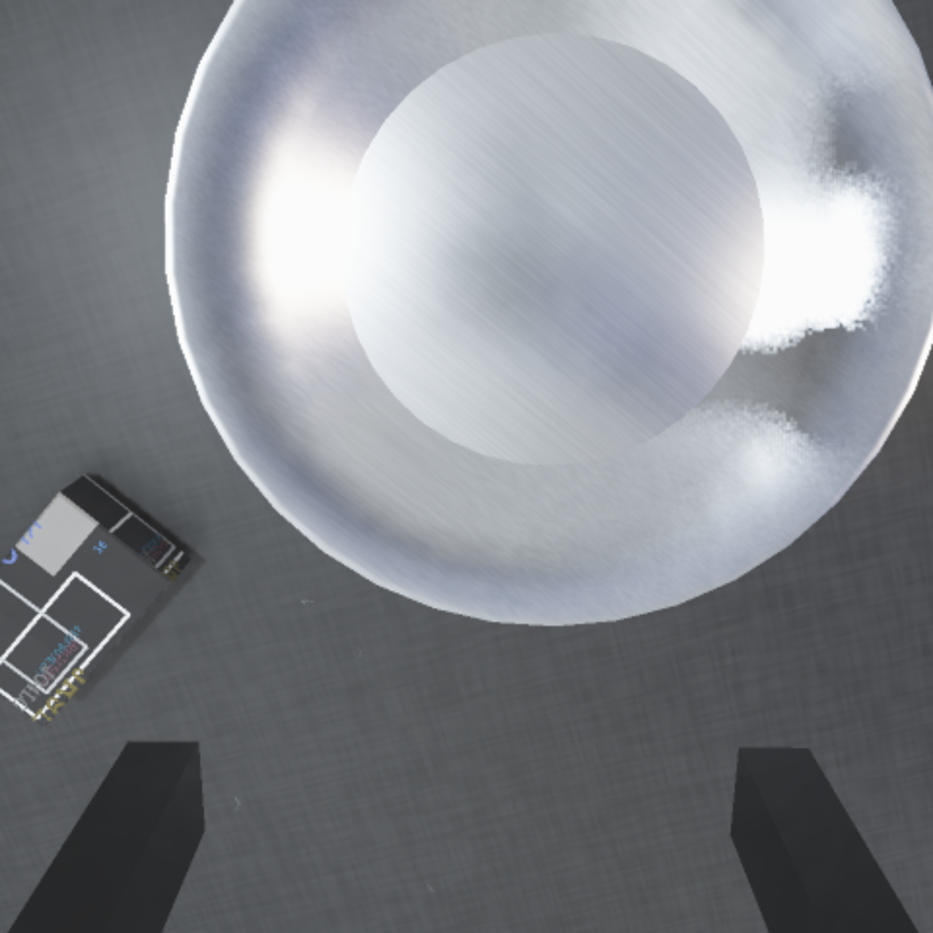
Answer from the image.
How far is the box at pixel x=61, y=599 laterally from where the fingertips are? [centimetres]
13.6cm left.
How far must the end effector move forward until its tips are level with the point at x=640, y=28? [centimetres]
22.4cm.
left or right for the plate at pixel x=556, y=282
Right.
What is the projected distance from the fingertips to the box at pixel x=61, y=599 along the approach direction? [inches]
8.3in.
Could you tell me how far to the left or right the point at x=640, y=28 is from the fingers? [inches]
1.9in right.
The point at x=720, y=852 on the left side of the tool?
No.
